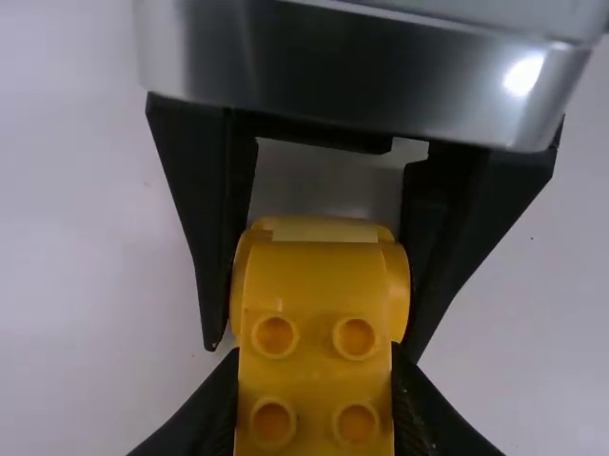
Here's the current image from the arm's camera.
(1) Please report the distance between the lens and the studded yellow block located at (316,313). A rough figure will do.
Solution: roughly 0.08 m
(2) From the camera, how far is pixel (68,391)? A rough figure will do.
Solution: roughly 0.13 m
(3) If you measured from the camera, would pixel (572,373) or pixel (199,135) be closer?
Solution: pixel (199,135)
